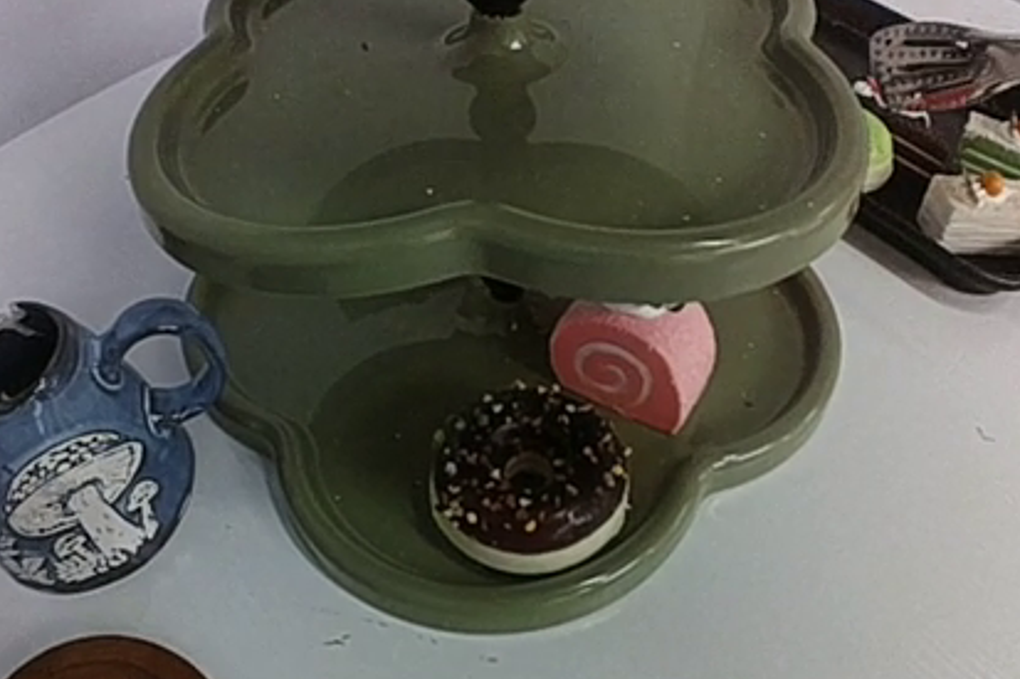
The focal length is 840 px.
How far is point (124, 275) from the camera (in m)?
0.390
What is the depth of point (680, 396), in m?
0.303
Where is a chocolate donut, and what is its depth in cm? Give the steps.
Position in the image: (529, 485)
Endpoints: (430, 480), (628, 480)
Size in pixels = 628 − 430 = 198 px
Physical size ≈ 6.6 cm
Depth = focal length × physical size / size in pixels = 840 × 6.6 / 198 = 28.0 cm
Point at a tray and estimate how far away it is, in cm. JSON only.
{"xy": [924, 146], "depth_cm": 40.1}
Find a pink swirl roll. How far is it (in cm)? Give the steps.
Position in the image: (645, 369)
Endpoints: (553, 366), (711, 369)
Size in pixels = √((711 − 553)² + (369 − 366)²) = 158 px
Physical size ≈ 6.1 cm
Depth = focal length × physical size / size in pixels = 840 × 6.1 / 158 = 32.4 cm
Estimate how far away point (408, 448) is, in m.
0.319
